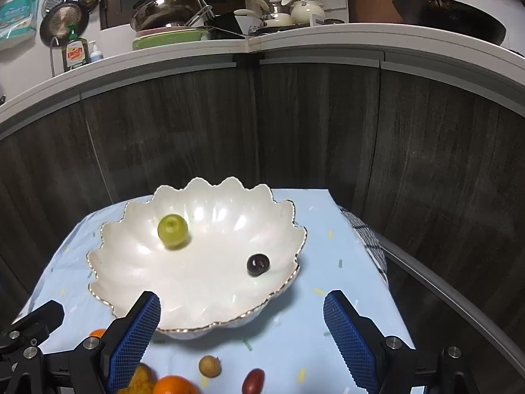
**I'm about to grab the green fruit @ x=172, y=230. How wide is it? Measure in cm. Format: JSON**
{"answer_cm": 4.7}

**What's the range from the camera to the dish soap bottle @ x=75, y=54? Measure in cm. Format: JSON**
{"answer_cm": 55.3}

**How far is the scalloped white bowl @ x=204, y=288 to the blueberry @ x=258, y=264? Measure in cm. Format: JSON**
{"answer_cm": 7.6}

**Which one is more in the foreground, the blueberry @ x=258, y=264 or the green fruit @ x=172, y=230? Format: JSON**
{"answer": "blueberry"}

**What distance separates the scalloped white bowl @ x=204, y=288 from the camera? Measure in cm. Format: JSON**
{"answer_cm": 29.8}

